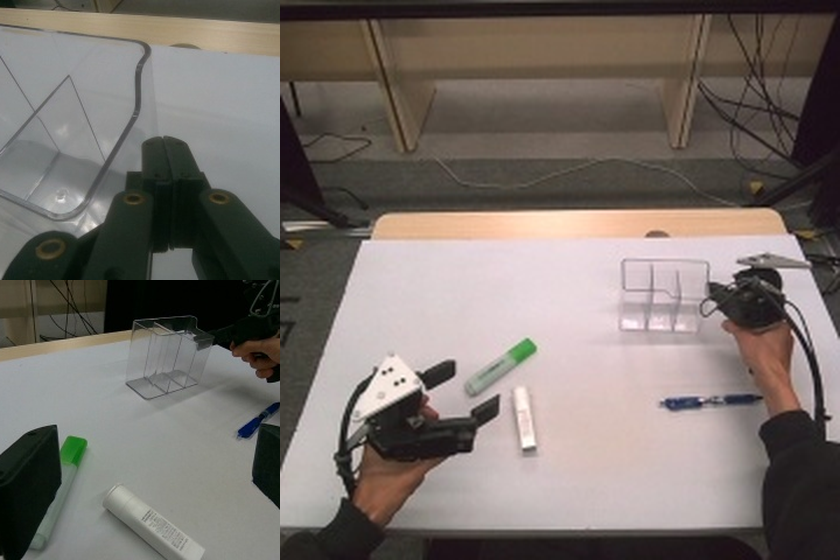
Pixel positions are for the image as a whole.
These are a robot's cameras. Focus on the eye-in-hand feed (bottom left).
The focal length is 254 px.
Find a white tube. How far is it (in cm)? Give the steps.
Pixel: (153, 522)
Edges: (143, 539), (161, 516)
Size in the image = √((161 − 143)² + (539 − 516)²) = 29 px
Actual size ≈ 2.3 cm
Depth = focal length × actual size / size in the image = 254 × 2.3 / 29 = 20.1 cm
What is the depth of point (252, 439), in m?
0.35
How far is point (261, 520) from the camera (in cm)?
24.3
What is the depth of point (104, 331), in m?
1.68
